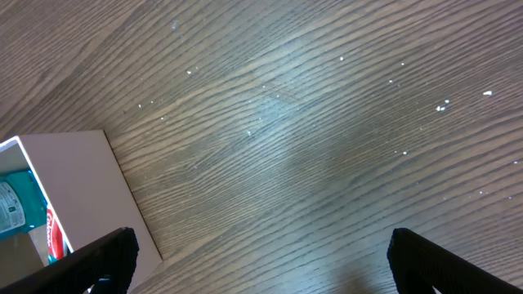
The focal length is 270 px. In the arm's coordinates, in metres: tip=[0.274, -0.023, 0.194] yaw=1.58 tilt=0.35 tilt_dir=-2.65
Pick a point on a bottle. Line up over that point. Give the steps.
Bottle: at (22, 200)
Going straight down, the gripper lands at: (291, 155)
Offset right in the picture ≈ -0.329 m
Offset up in the picture ≈ -0.062 m
Picture right, in the arm's axes = (cos(yaw), sin(yaw)) = (cos(1.58), sin(1.58)) = (-0.009, 1.000)
Picture up, in the arm's axes = (-sin(yaw), cos(yaw)) = (-1.000, -0.009)
Move = offset right * picture right + offset up * picture up = -0.329 * (-0.009, 1.000) + (-0.062) * (-1.000, -0.009) = (0.065, -0.328) m
Target = tip + move = (0.274, -0.023) + (0.065, -0.328) = (0.339, -0.351) m
Distance to move = sqrt(0.065^2 + (-0.328)^2) = 0.334 m
Lined up before the move (within 0.02 m)? 0.334 >= 0.02, so no
